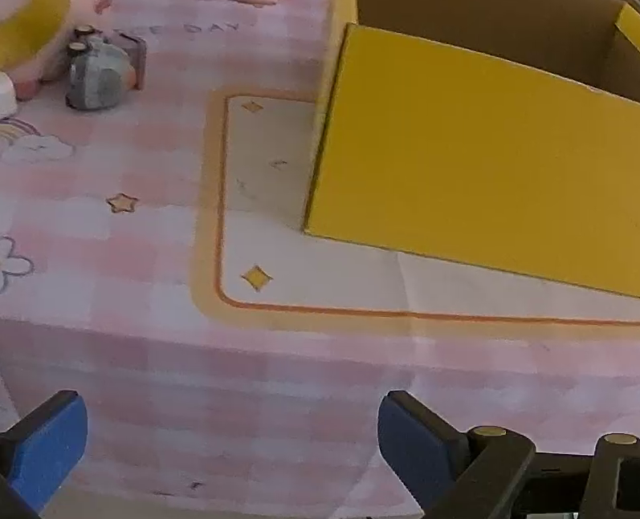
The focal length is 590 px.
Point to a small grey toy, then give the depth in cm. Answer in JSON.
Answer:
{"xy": [99, 71], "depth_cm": 33.0}

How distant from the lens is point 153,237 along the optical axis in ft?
0.930

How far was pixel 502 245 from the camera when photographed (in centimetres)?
30.2

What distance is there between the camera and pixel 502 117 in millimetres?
250

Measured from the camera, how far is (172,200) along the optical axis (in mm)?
305

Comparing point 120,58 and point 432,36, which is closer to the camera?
point 120,58

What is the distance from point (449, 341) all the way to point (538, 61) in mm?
276

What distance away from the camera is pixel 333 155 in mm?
270

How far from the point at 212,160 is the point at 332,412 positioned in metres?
0.157

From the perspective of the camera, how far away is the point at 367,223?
0.978ft

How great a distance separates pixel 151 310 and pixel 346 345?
0.087 m

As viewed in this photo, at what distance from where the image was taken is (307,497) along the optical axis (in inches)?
13.70

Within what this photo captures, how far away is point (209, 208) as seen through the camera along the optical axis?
307 mm

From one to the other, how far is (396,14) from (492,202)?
208mm

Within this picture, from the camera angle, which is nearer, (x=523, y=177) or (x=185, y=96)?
(x=523, y=177)

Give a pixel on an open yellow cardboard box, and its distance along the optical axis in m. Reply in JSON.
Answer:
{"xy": [516, 152], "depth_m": 0.262}

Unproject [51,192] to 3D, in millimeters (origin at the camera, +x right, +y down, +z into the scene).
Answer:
(-140, -36, 292)

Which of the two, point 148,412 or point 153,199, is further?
point 153,199

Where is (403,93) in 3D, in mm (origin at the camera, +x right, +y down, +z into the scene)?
(36, -69, 245)
